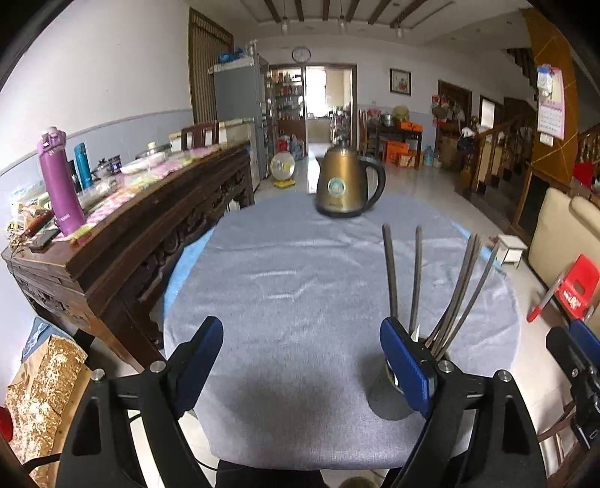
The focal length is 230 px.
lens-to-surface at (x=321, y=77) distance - 144.1 in
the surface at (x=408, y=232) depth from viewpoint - 24.4 in
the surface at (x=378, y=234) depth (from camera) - 24.0 in
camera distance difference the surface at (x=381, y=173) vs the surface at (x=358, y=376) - 13.2 in
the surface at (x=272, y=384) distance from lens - 11.6 in
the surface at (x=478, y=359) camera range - 11.0 in
